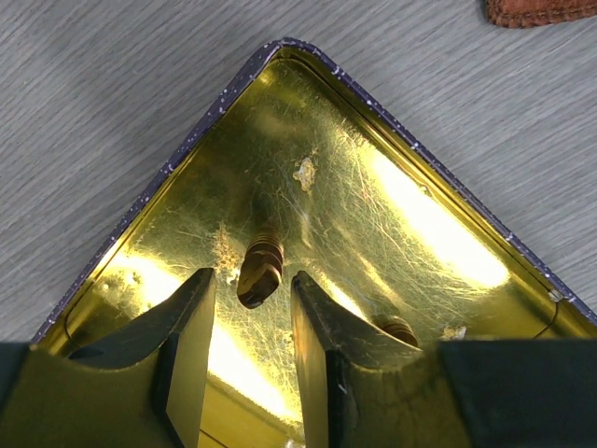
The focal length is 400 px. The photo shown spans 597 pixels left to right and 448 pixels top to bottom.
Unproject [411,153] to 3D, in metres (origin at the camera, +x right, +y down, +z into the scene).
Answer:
(0.044, -0.028, 0.165)

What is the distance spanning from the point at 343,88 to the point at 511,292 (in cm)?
12.0

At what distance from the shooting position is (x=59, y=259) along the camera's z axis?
0.181 m

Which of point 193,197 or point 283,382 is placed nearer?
point 193,197

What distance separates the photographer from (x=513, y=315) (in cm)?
19.5

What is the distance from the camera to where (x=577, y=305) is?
18.3cm

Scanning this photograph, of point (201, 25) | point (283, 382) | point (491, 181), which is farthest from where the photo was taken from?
point (283, 382)

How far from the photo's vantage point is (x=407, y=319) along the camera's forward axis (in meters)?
0.195

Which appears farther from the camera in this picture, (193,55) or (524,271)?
(524,271)

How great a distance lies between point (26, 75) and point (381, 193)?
15.6cm

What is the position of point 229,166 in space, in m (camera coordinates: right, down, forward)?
(-0.030, -0.025, 0.171)

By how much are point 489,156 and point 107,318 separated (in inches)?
7.45

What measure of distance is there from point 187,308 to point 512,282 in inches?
6.06

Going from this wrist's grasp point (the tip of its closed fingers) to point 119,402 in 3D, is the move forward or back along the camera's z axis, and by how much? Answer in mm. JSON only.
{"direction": "back", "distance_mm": 99}

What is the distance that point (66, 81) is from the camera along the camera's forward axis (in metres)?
0.156

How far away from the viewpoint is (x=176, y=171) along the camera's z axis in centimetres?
16.5

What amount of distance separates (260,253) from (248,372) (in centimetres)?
7.3

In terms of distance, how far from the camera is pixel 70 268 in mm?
182

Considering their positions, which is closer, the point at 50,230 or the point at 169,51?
the point at 169,51

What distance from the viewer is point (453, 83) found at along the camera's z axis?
0.161 m

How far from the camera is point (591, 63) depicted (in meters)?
0.161

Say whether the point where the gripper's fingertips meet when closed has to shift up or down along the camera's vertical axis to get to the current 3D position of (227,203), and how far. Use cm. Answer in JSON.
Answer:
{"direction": "up", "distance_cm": 2.9}

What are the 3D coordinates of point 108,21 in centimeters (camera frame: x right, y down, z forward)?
(-7.4, -7.9, 14.9)

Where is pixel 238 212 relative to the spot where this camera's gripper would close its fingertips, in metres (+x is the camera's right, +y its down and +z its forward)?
(-0.009, -0.025, 0.030)

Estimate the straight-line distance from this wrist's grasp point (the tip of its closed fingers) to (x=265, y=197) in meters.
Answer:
0.042

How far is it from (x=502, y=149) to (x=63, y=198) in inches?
7.38

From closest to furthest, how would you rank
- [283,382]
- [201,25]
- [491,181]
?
1. [201,25]
2. [491,181]
3. [283,382]
